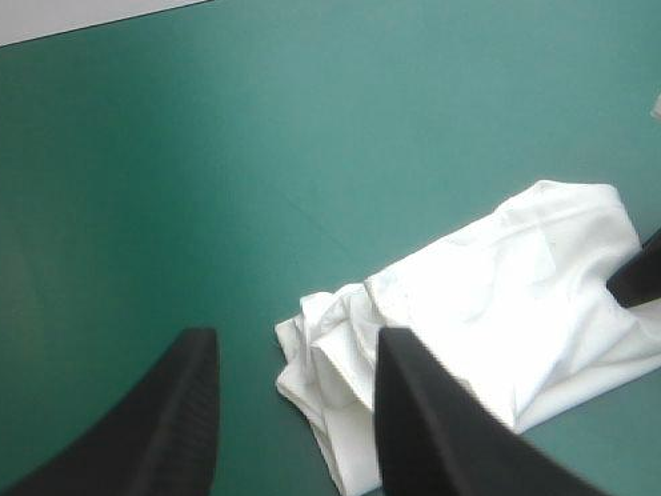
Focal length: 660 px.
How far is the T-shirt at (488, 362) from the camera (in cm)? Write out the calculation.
Real size ~ 14.1 cm
Endpoints: (430, 244), (523, 431)
Size in pixels = sqrt((523 - 430)**2 + (431 - 244)**2) = 209 px
Depth = focal length * real size / size in pixels = 660 * 14.1 / 209 = 44.5 cm
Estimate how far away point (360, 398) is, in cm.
42.0
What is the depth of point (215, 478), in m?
0.432
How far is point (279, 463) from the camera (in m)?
0.434
